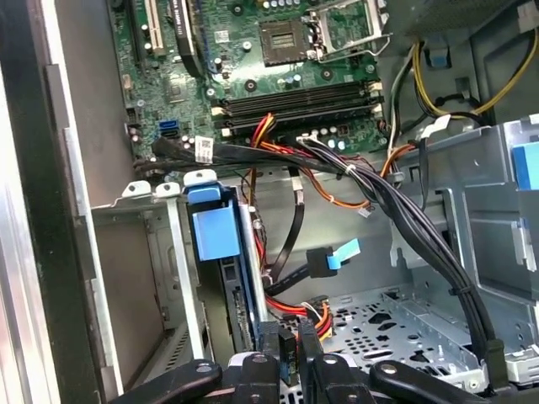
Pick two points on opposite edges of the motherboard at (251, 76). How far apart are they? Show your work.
Physical size ~ 24.4 cm
Edges: (122, 79), (377, 74)
Size in pixels = sqrt((377 - 122)**2 + (79 - 74)**2) = 255 px
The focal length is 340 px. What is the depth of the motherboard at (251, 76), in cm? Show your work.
Depth = focal length * physical size / size in pixels = 340 * 24.4 / 255 = 32.5 cm
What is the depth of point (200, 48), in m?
0.269
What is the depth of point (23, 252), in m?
0.156
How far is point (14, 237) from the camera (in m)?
0.156
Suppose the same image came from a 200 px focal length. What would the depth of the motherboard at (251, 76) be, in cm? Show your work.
Depth = focal length * physical size / size in pixels = 200 * 24.4 / 255 = 19.1 cm
